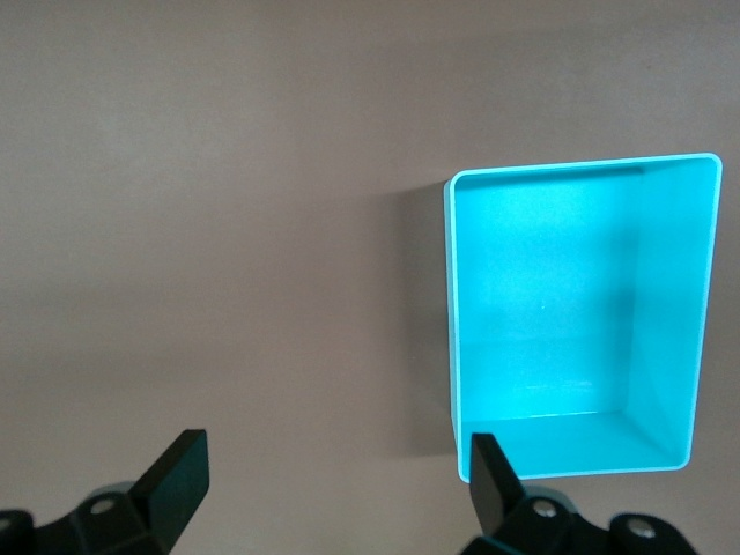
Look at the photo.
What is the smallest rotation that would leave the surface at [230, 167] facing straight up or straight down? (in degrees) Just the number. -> 0
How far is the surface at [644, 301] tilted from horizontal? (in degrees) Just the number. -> 84
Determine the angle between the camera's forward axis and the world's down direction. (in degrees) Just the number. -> 13
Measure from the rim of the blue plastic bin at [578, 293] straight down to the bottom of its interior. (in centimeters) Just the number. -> 10
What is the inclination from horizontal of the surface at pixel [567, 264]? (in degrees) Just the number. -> 0
